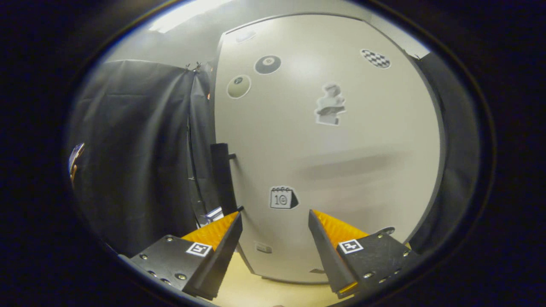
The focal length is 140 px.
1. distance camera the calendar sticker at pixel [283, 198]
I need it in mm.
Its depth is about 178 millimetres.
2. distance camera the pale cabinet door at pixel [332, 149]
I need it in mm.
Its depth is about 148 millimetres.
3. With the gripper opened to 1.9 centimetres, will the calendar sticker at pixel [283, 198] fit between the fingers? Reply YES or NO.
NO
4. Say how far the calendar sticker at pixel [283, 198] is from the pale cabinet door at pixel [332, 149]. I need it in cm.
Roughly 9.4 centimetres in a straight line.
